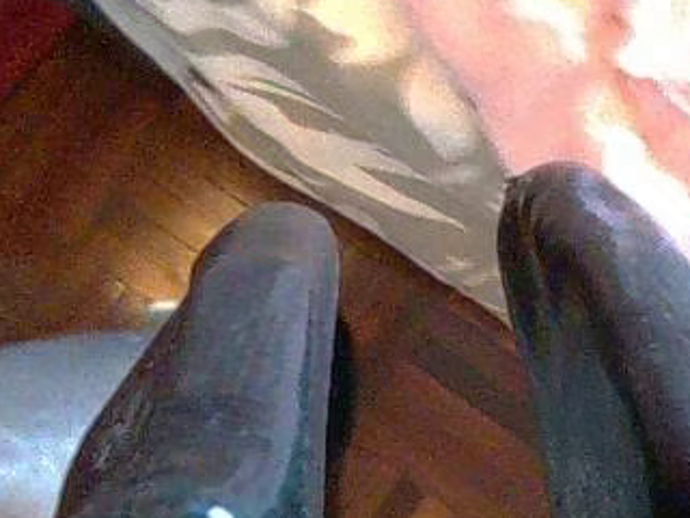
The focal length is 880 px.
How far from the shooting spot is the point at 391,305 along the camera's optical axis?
666mm

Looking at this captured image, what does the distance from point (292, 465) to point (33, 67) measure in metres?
0.683

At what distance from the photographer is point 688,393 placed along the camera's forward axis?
0.195ft

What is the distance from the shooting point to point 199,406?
0.061 metres

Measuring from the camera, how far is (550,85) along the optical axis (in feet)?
0.678

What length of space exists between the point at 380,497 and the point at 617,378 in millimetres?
628

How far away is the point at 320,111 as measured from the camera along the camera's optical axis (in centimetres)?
32.5

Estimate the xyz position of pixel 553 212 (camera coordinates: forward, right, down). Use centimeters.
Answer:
(8.3, 2.0, -0.4)

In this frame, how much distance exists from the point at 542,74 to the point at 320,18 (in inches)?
3.44

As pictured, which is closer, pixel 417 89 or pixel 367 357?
pixel 417 89

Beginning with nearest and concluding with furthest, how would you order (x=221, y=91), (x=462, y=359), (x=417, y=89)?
1. (x=417, y=89)
2. (x=221, y=91)
3. (x=462, y=359)

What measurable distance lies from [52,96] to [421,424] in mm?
384

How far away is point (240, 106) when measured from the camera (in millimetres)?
368

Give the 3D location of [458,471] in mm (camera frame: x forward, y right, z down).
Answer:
(661, 88, 167)

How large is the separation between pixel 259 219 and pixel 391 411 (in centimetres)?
59.1

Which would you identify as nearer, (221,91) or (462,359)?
(221,91)

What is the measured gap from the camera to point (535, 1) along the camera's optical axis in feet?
0.648

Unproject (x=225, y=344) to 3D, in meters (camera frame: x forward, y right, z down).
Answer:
(0.066, -0.009, 0.007)

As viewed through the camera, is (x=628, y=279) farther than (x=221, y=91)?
No

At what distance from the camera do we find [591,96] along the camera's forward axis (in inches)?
8.16

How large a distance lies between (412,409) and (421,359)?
0.130ft

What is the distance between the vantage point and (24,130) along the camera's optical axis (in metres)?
0.695

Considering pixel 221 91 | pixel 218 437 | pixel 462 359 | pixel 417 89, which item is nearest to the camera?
pixel 218 437
